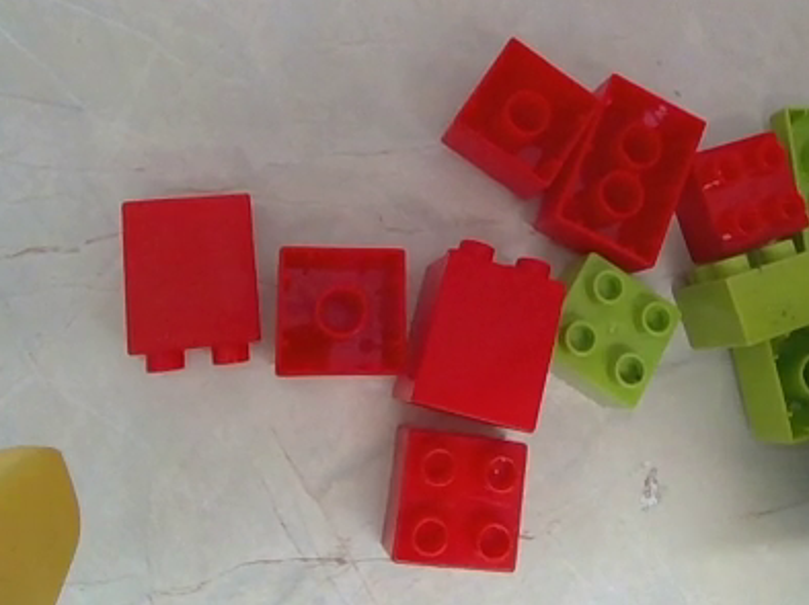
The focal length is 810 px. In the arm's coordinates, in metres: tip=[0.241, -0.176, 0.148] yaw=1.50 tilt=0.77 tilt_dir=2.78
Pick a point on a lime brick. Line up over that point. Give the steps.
Lime brick: at (614, 331)
Where the gripper would land: (340, 445)
Offset right in the image ≈ 0.069 m
Offset up in the image ≈ 0.029 m
Image right, in the arm's axes = (cos(yaw), sin(yaw)) = (cos(1.50), sin(1.50)) = (0.071, 0.997)
Image up, in the arm's axes = (-sin(yaw), cos(yaw)) = (-0.997, 0.071)
Move = offset right × image right + offset up × image up = 0.069 × (0.071, 0.997) + 0.029 × (-0.997, 0.071) = (-0.024, 0.071) m
Goal = tip + move = (0.241, -0.176) + (-0.024, 0.071) = (0.217, -0.105) m
Distance to move = √((-0.024)² + 0.071²) = 0.075 m
Lined up already (within 0.02 m)? 0.075 ≥ 0.02, so no
